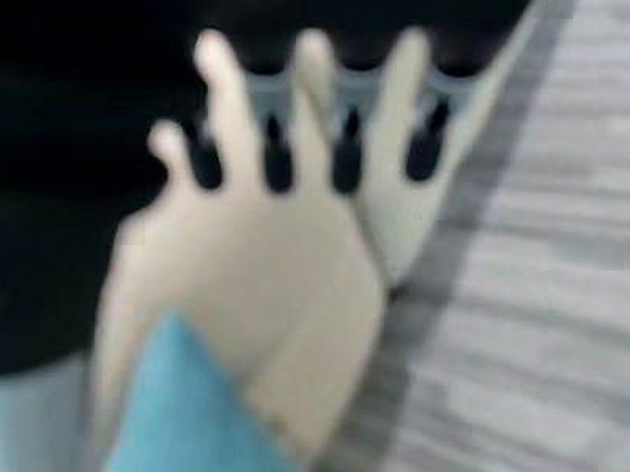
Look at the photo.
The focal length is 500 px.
What's the z-distance of point (419, 126) from the camera? Answer in millimeters.

141mm

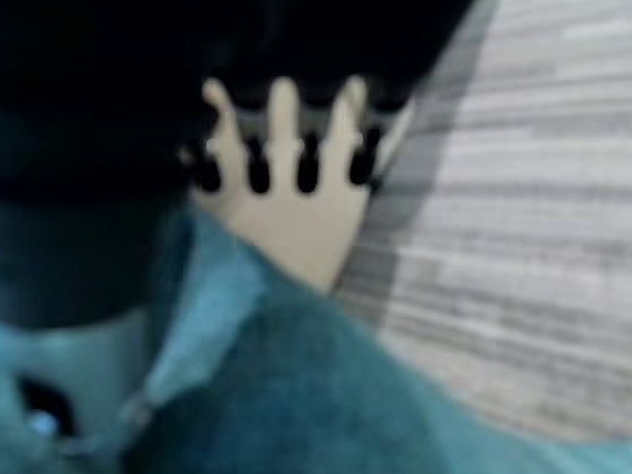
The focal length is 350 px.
What's the z-distance of point (118, 286) from the camera? Answer in millimeters.

77mm

